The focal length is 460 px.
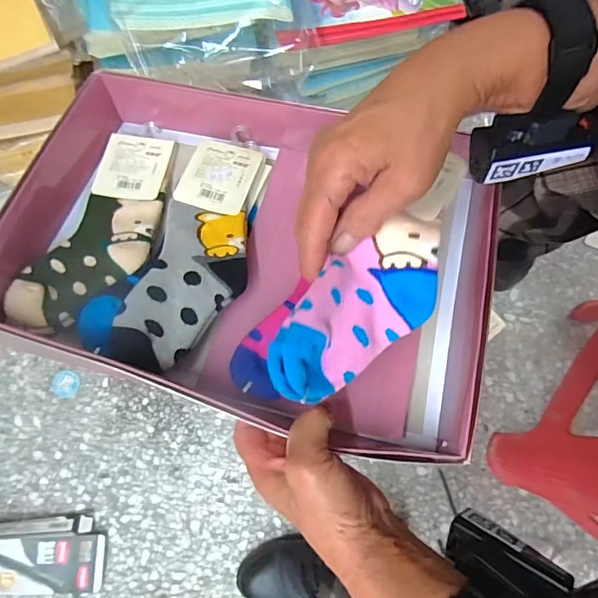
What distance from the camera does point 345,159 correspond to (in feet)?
0.837

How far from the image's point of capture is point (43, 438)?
0.752m

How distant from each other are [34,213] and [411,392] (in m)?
0.350

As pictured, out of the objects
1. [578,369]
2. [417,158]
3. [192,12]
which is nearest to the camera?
[417,158]

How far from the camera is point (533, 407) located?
29.60 inches

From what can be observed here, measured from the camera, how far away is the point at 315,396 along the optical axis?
263 millimetres

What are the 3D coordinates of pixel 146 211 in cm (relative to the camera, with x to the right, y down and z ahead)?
(-13.4, -7.7, 40.6)

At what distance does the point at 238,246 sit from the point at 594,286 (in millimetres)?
690

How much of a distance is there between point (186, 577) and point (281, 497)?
0.541 m

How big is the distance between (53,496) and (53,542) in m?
0.071

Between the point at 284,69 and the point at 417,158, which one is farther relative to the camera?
the point at 284,69

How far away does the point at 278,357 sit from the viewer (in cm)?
25.4

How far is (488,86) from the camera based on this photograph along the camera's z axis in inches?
9.80

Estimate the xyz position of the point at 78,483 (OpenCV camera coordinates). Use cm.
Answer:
(-35.3, 29.6, 73.7)

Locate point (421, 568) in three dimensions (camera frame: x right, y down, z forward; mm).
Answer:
(70, 154, 263)

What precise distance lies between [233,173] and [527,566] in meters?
0.357

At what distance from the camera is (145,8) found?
1.464 feet

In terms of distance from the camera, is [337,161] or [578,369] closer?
[337,161]

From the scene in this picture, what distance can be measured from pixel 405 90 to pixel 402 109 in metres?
0.011

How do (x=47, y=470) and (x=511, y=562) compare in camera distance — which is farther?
(x=47, y=470)

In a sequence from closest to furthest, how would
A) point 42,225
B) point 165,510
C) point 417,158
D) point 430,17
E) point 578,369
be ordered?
1. point 417,158
2. point 42,225
3. point 430,17
4. point 578,369
5. point 165,510

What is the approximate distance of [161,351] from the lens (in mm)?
336

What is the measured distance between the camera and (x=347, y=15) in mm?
512
